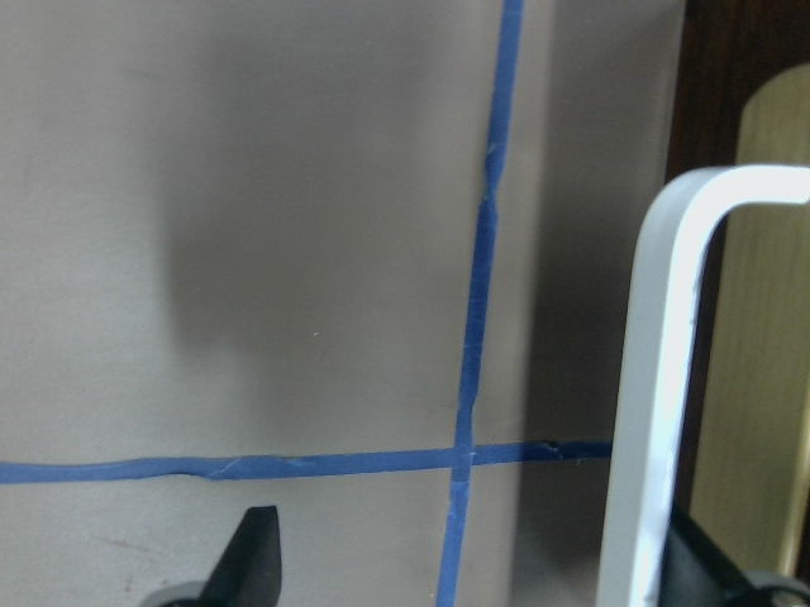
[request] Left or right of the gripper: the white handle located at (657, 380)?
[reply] Right
